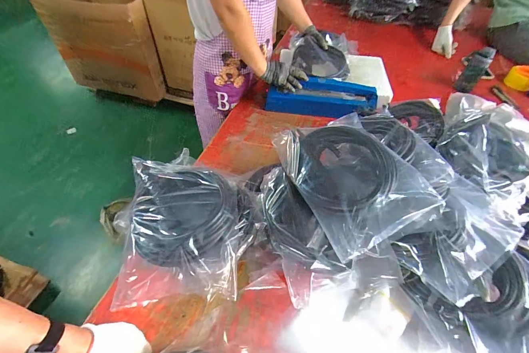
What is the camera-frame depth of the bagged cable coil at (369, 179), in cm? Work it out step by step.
Edges: (327, 125), (398, 238)
Real size parallel to the image plane ≈ 30.4 cm
Apparent size = √((398 − 327)² + (238 − 125)²) = 133 px
Focal length ≈ 290 px
Distance = focal length × real size / apparent size = 290 × 30.4 / 133 = 66.3 cm
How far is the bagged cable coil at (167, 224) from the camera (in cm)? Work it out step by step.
Edges: (134, 156), (134, 306)
Real size parallel to the image plane ≈ 32.3 cm
Apparent size = 306 − 156 = 150 px
Distance = focal length × real size / apparent size = 290 × 32.3 / 150 = 62.4 cm
